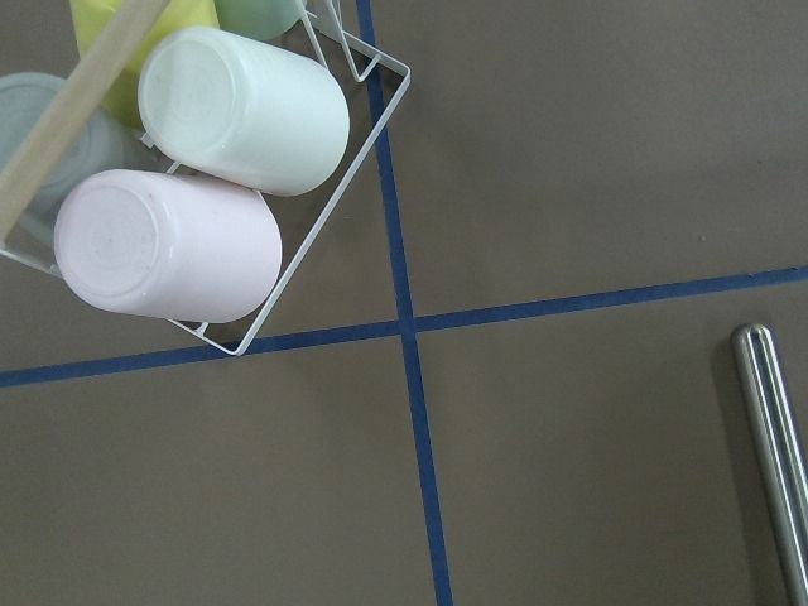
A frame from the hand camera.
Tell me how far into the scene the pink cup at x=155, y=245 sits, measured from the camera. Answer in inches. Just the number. 8.9
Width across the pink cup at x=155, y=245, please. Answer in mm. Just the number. 59
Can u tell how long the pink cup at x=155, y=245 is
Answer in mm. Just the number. 97
